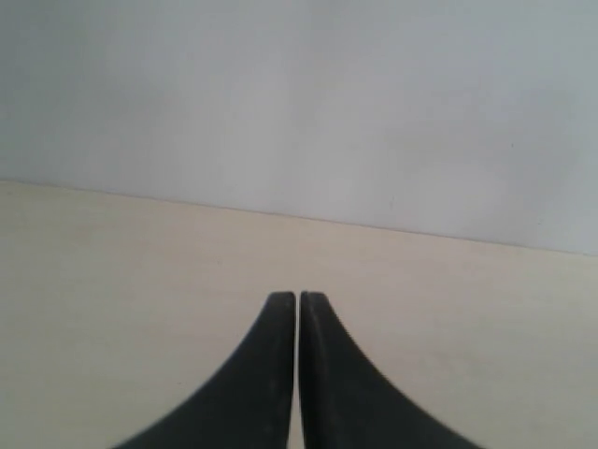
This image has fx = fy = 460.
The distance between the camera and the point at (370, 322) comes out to 0.512 meters.
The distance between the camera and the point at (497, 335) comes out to 0.532 meters.
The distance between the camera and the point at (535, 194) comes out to 0.720 meters.
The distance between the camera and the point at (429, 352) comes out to 0.485 meters.
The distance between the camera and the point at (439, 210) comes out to 0.722 meters.
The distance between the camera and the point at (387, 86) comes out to 0.621 meters.
